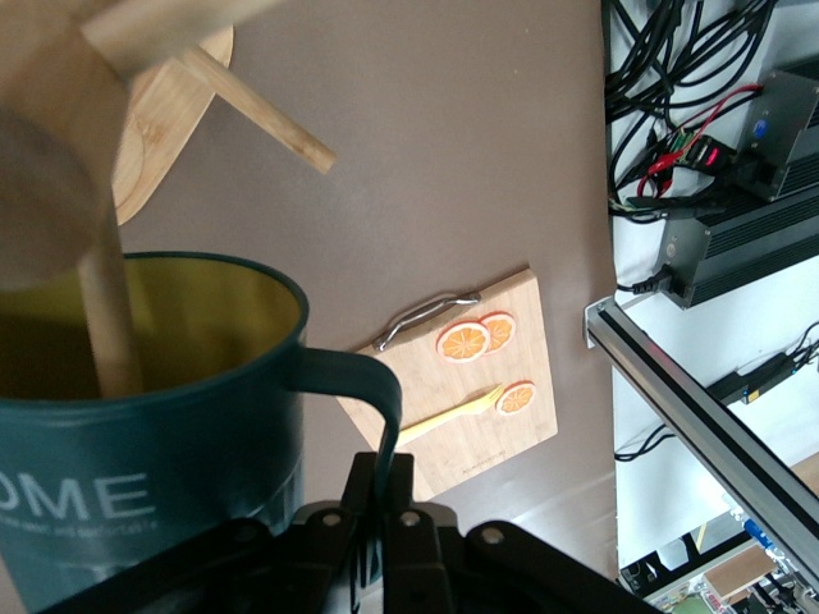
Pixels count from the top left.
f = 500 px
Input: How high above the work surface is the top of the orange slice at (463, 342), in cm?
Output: 2.4
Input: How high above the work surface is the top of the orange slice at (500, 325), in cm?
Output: 2.0
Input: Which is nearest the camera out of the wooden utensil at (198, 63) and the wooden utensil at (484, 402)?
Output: wooden utensil at (198, 63)
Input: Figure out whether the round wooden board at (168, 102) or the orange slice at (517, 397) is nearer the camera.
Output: round wooden board
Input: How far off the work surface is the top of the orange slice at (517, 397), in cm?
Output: 2.0
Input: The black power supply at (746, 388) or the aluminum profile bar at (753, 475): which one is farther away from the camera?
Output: black power supply
